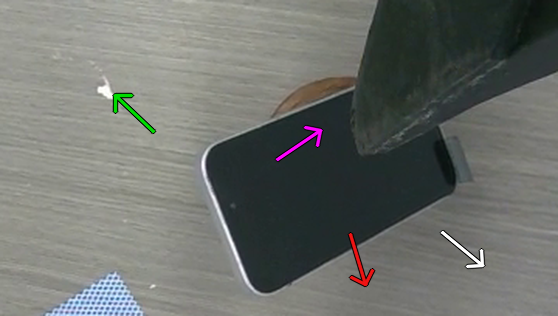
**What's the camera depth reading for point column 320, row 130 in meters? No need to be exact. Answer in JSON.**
{"answer_m": 0.32}

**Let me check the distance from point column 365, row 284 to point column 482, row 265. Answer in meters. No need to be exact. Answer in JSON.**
{"answer_m": 0.07}

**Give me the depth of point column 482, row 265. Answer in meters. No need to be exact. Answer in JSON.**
{"answer_m": 0.43}

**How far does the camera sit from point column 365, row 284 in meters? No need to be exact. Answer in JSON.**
{"answer_m": 0.42}

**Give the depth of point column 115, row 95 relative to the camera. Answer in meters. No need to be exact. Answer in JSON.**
{"answer_m": 0.42}

